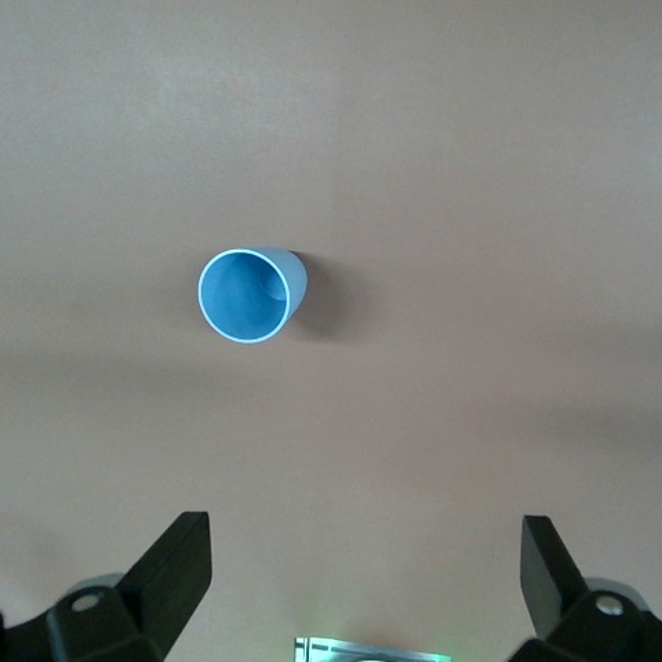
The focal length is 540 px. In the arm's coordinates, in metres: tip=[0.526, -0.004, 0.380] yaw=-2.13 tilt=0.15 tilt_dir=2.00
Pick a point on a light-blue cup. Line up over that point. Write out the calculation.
Light-blue cup: at (251, 288)
Where the gripper would land: (422, 302)
Gap right in the image: about -0.166 m
Gap up in the image: about 0.016 m
Image right, in the arm's axes = (cos(yaw), sin(yaw)) = (cos(-2.13), sin(-2.13)) = (-0.531, -0.848)
Image up, in the arm's axes = (-sin(yaw), cos(yaw)) = (0.848, -0.531)
Move = gap right * image right + gap up * image up = -0.166 * (-0.531, -0.848) + 0.016 * (0.848, -0.531) = (0.102, 0.132) m
Goal = tip + move = (0.526, -0.004) + (0.102, 0.132) = (0.628, 0.128) m
Distance to move = sqrt(0.102^2 + 0.132^2) = 0.167 m
Lined up already (within 0.02 m)? 0.167 >= 0.02, so no
